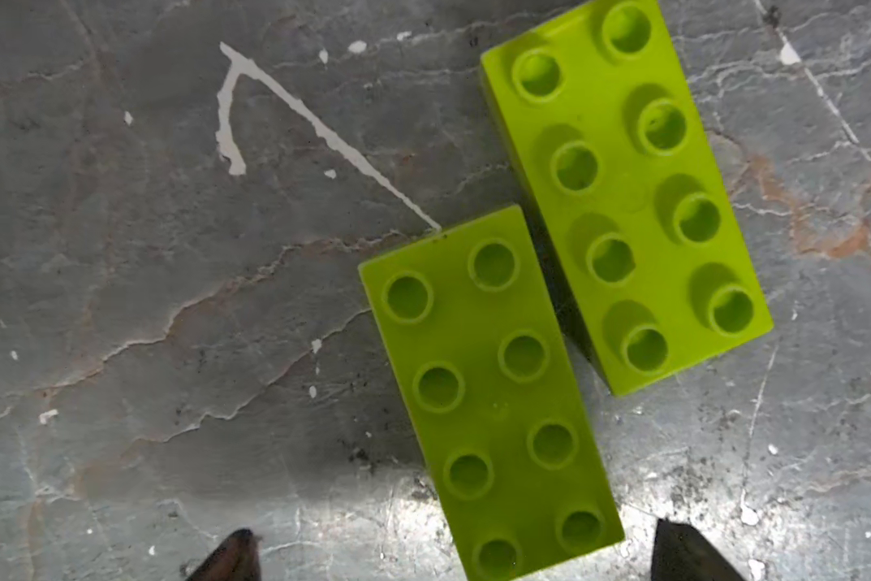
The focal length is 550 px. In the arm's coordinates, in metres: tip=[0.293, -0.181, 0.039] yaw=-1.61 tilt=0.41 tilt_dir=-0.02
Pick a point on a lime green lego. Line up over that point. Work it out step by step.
Lime green lego: pixel (585, 84)
Spot straight below the gripper: (458, 546)
Error right in the picture ≈ 0.022 m
Error up in the picture ≈ 0.079 m
Picture right, in the arm's axes = (cos(yaw), sin(yaw)) = (cos(-1.61), sin(-1.61)) = (-0.039, -0.999)
Picture up, in the arm's axes = (-sin(yaw), cos(yaw)) = (0.999, -0.039)
Move = error right × picture right + error up × picture up = 0.022 × (-0.039, -0.999) + 0.079 × (0.999, -0.039) = (0.078, -0.025) m
Target = tip + move = (0.293, -0.181) + (0.078, -0.025) = (0.371, -0.206) m
Length of the move = √(0.078² + (-0.025)²) = 0.082 m
Lined up before moving (within 0.02 m)? 0.082 ≥ 0.02, so no
